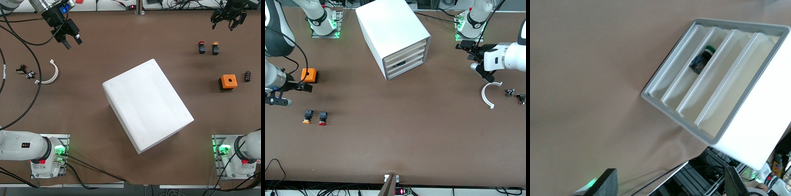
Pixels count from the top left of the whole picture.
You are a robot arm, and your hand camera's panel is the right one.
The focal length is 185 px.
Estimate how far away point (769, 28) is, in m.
0.394
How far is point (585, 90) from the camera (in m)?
0.438
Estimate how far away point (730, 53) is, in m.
0.454
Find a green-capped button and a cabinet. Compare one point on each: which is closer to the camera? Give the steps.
Green-capped button: at (702, 59), depth ≈ 48.6 cm
Cabinet: at (759, 99), depth ≈ 38.4 cm
Comparison: 38.4 < 48.6
Closer to the camera: cabinet
